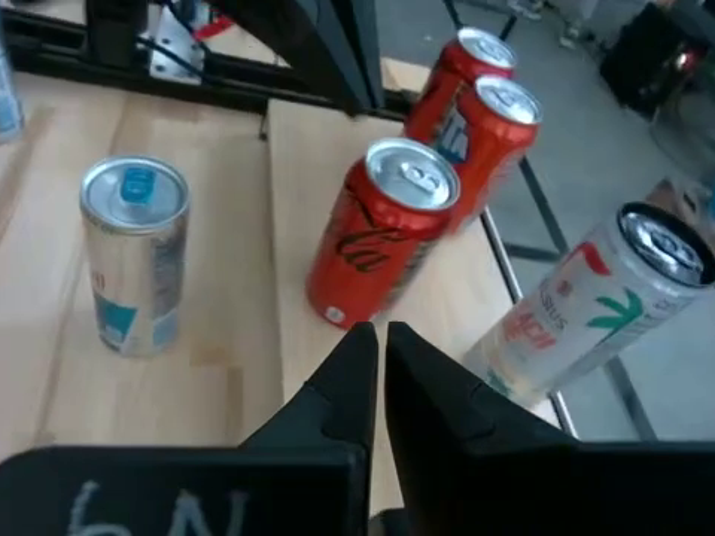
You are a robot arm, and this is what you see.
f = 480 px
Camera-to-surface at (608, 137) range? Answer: Approx. 2709 millimetres.
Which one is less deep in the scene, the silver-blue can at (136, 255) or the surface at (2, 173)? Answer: The silver-blue can at (136, 255).
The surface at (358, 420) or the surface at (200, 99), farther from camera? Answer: The surface at (200, 99).
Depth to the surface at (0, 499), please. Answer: Approx. 35 millimetres.
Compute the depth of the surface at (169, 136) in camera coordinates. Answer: Approx. 455 millimetres.
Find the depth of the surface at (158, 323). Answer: Approx. 296 millimetres.
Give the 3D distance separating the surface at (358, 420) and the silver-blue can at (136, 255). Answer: Approx. 209 millimetres.
